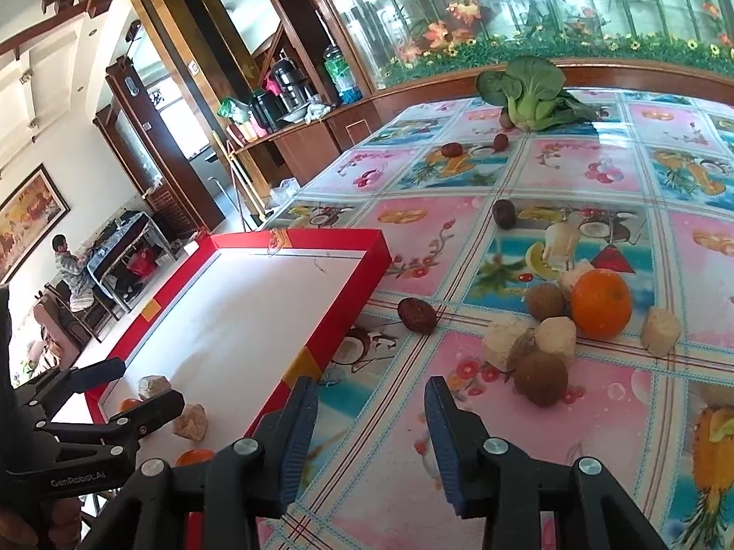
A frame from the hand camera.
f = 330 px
As for the leafy green vegetable and the dark red date, the farther away is the leafy green vegetable.
The breadth of the dark red date is about 27 mm.
The estimated depth of the tray from the camera is 204 mm.
